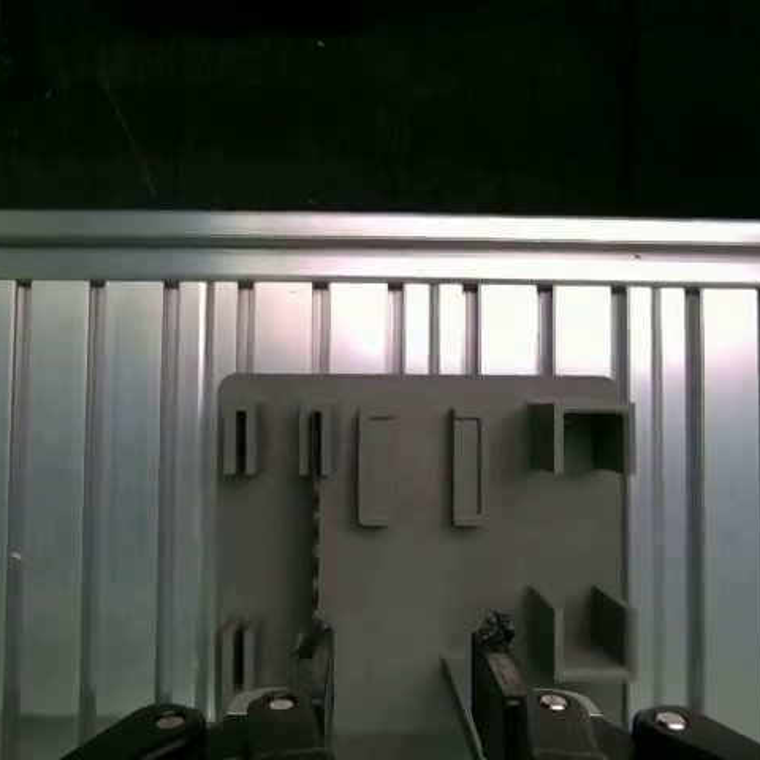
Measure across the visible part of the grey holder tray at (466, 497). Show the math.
Actual size ≈ 20.8 cm
Edges: (219, 566), (623, 566)
Size in the image = 623 − 219 = 404 px
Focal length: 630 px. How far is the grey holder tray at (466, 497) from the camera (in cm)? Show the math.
Distance from the camera = focal length × actual size ÷ size in the image = 630 × 20.8 ÷ 404 = 32.4 cm
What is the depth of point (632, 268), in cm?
33.5
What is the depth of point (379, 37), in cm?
114.6
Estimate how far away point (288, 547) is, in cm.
32.1
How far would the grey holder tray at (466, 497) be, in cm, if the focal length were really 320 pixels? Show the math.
Distance from the camera = focal length × actual size ÷ size in the image = 320 × 20.8 ÷ 404 = 16.5 cm
